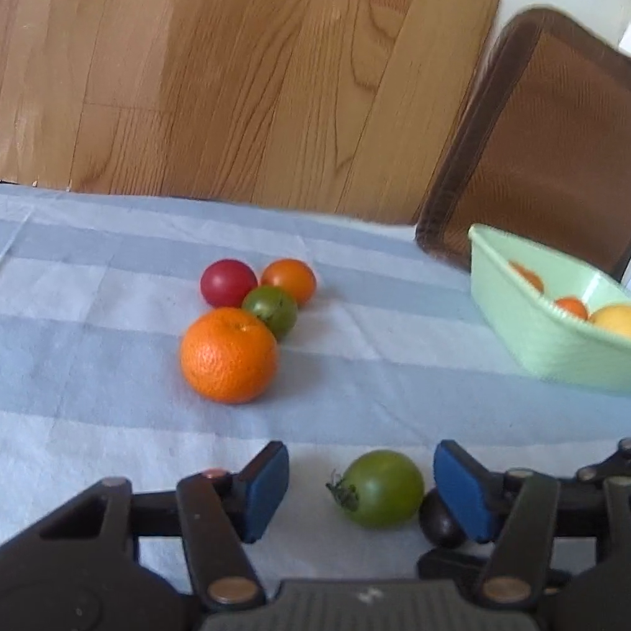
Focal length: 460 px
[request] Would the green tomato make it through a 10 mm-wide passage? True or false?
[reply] False.
